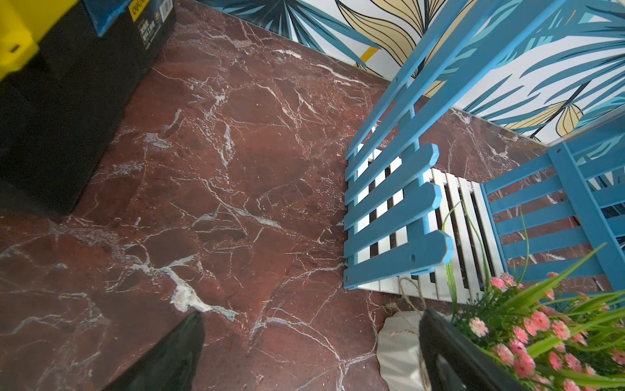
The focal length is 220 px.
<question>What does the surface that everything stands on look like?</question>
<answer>It is a reddish-brown, marble-like surface with pale veins.</answer>
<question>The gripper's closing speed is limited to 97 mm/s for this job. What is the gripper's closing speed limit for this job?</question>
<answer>The gripper's closing speed is limited to 97 mm/s.</answer>
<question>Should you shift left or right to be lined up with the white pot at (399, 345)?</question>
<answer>right</answer>
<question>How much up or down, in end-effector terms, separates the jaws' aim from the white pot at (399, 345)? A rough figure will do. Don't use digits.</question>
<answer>six inches down</answer>
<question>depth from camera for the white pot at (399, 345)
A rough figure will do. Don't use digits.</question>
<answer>nine inches</answer>
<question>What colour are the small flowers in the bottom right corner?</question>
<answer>Mostly pink</answer>
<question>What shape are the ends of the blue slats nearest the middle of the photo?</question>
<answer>The ends of the blue slats are rounded.</answer>
